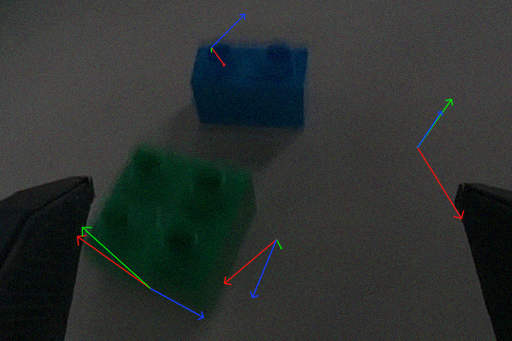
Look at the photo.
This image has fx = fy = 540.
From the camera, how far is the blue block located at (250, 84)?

150 mm

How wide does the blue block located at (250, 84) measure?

32 mm

